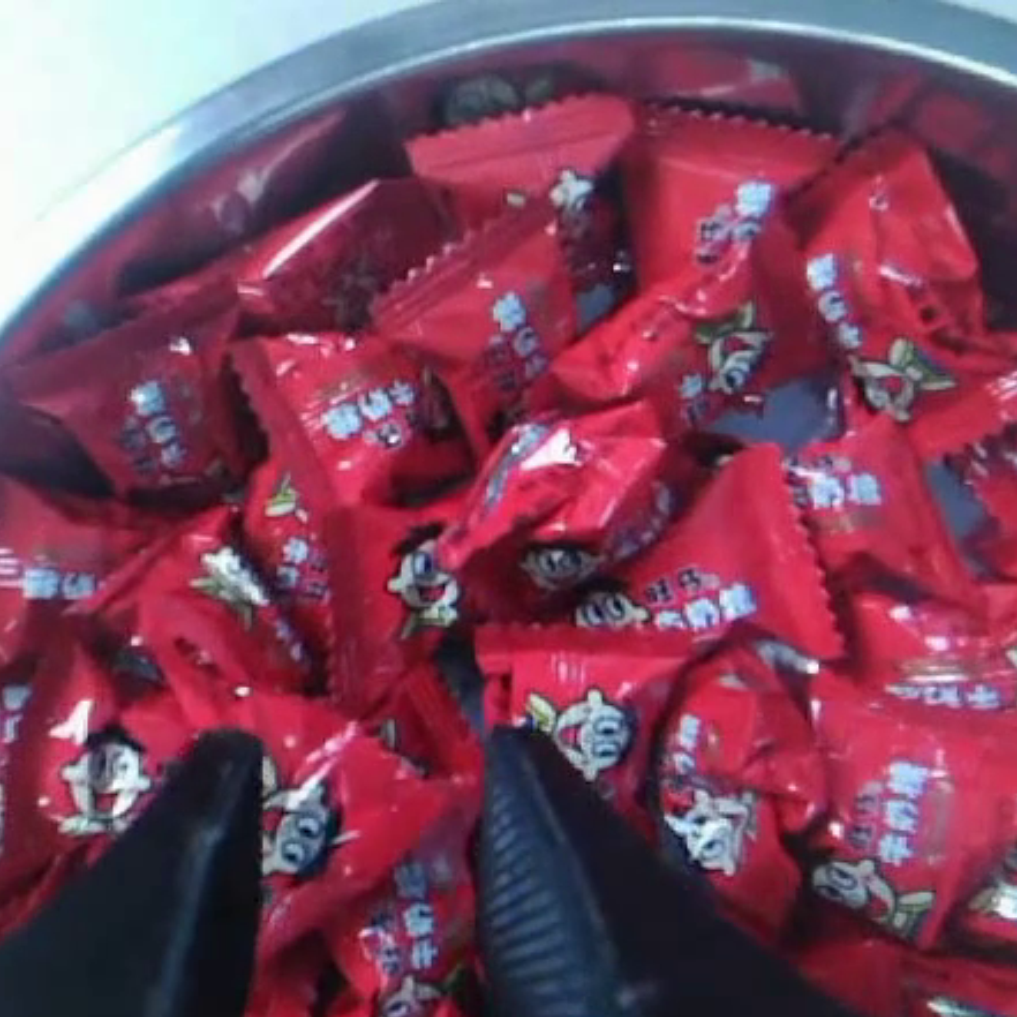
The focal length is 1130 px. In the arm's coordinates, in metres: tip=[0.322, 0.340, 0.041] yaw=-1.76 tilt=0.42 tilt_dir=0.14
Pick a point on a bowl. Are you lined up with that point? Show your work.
Bowl: pixel (1015, 109)
Going straight down, the gripper lands at: (399, 763)
Gap right in the picture: about 0.077 m
Gap up in the picture: about 0.084 m
Picture right, in the arm's axes = (cos(yaw), sin(yaw)) = (cos(-1.76), sin(-1.76)) = (-0.188, -0.982)
Picture up, in the arm's axes = (-sin(yaw), cos(yaw)) = (0.982, -0.188)
Move = gap right * picture right + gap up * picture up = 0.077 * (-0.188, -0.982) + 0.084 * (0.982, -0.188) = (0.068, -0.091) m
Target = tip + move = (0.322, 0.340) + (0.068, -0.091) = (0.390, 0.249) m
Distance to move = sqrt(0.068^2 + (-0.091)^2) = 0.114 m
Lined up (within 0.02 m)? 0.114 >= 0.02, so no
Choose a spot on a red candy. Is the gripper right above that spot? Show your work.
Red candy: pixel (483, 312)
Going straight down, the gripper lands at: (399, 763)
Gap right in the picture: about 0.010 m
Gap up in the picture: about 0.060 m
Picture right, in the arm's axes = (cos(yaw), sin(yaw)) = (cos(-1.76), sin(-1.76)) = (-0.188, -0.982)
Picture up, in the arm's axes = (-sin(yaw), cos(yaw)) = (0.982, -0.188)
Move = gap right * picture right + gap up * picture up = 0.010 * (-0.188, -0.982) + 0.060 * (0.982, -0.188) = (0.057, -0.021) m
Target = tip + move = (0.322, 0.340) + (0.057, -0.021) = (0.379, 0.319) m
Distance to move = sqrt(0.057^2 + (-0.021)^2) = 0.061 m
Lined up (within 0.02 m)? 0.061 >= 0.02, so no
